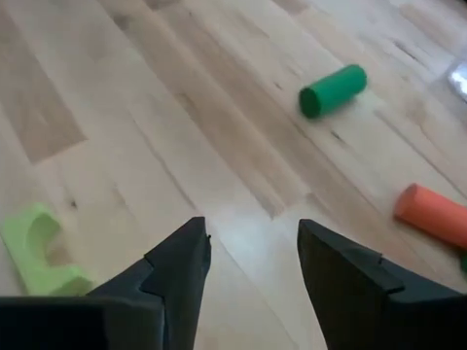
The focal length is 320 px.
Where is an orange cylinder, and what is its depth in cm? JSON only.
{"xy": [425, 209], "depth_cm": 23.6}
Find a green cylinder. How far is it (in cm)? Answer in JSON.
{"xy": [332, 91], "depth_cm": 28.0}
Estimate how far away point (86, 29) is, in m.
0.324
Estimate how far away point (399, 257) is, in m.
0.245
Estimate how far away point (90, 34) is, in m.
0.322
